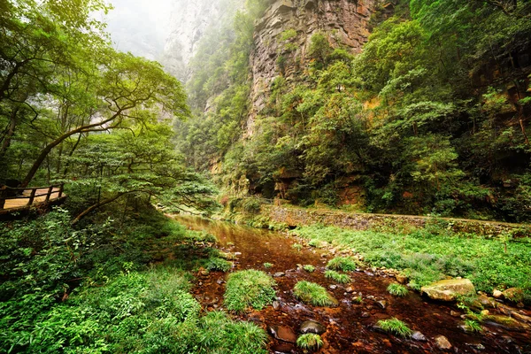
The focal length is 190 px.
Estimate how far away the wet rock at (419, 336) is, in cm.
408.2
